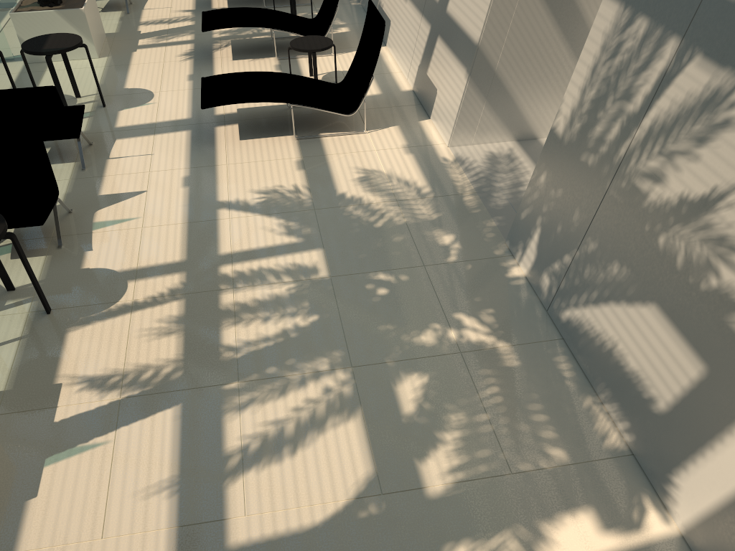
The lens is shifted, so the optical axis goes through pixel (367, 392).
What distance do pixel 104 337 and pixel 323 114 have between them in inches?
173

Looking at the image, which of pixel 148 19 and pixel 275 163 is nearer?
pixel 275 163

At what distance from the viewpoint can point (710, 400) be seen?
3.38 metres

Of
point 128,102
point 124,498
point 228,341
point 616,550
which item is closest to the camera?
point 616,550

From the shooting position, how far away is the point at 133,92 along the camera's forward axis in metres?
8.26

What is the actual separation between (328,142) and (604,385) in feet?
14.8

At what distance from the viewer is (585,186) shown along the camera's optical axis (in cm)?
450

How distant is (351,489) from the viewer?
382 cm

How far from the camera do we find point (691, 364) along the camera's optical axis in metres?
3.51

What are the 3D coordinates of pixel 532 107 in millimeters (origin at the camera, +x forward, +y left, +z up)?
(6857, -1813, 3113)

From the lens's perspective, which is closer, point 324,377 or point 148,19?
point 324,377

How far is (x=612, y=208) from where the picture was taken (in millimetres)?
4204

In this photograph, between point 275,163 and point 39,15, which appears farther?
point 39,15

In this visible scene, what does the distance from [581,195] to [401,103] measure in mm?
4137

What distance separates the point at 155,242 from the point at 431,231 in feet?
8.33

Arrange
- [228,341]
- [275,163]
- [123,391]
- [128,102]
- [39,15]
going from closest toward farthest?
[123,391]
[228,341]
[275,163]
[128,102]
[39,15]

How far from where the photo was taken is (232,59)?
9079 mm

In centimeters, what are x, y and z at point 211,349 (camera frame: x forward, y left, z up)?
(472, 118, 32)

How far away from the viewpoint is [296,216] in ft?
19.8

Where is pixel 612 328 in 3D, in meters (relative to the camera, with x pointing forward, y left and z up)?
(4.18, -1.64, 0.42)

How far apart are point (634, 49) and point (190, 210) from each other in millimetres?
4069

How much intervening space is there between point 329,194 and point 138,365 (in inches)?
111

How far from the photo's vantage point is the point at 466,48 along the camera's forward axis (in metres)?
6.54
